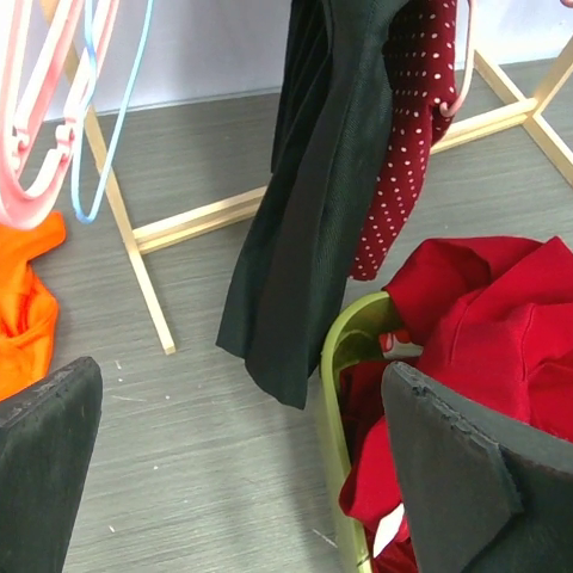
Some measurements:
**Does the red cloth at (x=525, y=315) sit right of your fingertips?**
Yes

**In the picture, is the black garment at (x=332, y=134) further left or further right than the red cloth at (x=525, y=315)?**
Left

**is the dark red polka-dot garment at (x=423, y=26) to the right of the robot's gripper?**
Yes

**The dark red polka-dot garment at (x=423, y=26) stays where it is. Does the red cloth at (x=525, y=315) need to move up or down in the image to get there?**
Up

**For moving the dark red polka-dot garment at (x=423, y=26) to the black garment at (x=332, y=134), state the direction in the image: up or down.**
Down

